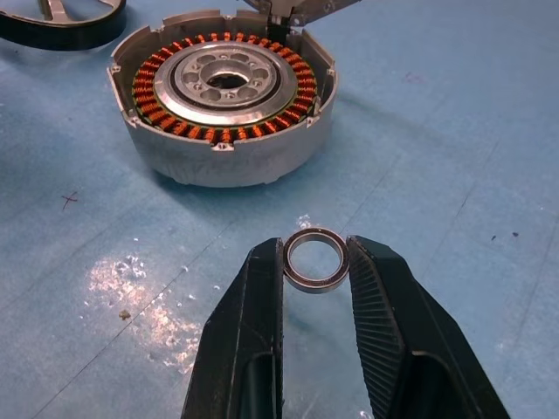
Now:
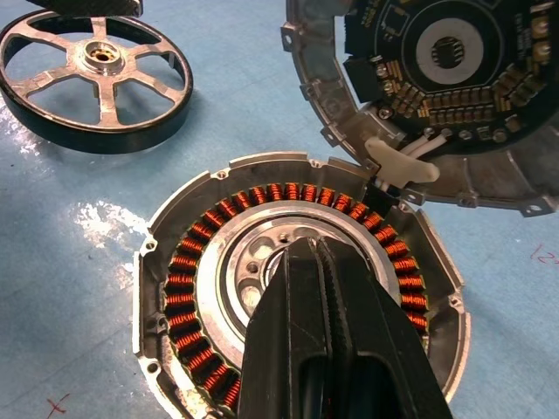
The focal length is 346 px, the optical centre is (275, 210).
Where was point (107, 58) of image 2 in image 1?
out of view
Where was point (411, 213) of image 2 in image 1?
[299, 35]
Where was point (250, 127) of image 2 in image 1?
hidden
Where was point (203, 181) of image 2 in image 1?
[145, 33]
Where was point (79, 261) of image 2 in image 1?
[62, 122]
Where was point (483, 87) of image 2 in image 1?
out of view
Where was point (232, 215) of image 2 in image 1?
[172, 53]
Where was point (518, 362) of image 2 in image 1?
[394, 135]
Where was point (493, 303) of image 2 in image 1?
[377, 108]
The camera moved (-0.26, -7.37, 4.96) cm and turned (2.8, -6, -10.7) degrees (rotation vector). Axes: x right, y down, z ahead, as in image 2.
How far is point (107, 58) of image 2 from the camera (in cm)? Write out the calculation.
In image 1: out of view, so can't triangulate
Depth ~ 16.6 cm
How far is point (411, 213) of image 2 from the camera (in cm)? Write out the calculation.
In image 1: (299, 35)
Lens distortion: small
Without the rotation = (299, 35) rotated by (-2.8, 6, 10.7) degrees = (365, 64)
Disparity in y = 64 - 213 = -149 px
Pixels from centre = 64 - 210 = -146 px
Depth = (focal length * move down - pixels from centre * move ahead) / disparity = (346 * (-7.37) - (-146) * 4.96) / (-149) = (-2550.02 - (-724.16)) / (-149) = -1825.86 / (-149) = 12.3 cm
